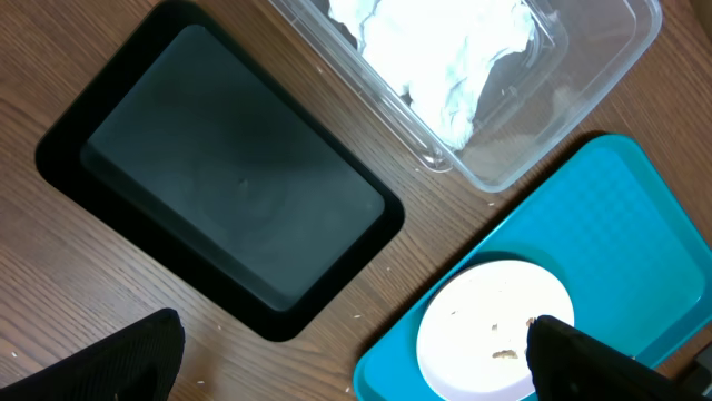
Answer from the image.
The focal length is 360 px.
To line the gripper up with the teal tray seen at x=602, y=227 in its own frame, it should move 283 mm right and 137 mm down.
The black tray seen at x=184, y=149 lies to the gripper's left.
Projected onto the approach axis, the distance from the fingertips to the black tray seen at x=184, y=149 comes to 247 mm.
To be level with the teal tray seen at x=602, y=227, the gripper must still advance 291 mm.
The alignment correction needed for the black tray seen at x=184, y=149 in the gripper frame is 160 mm left and 30 mm down.
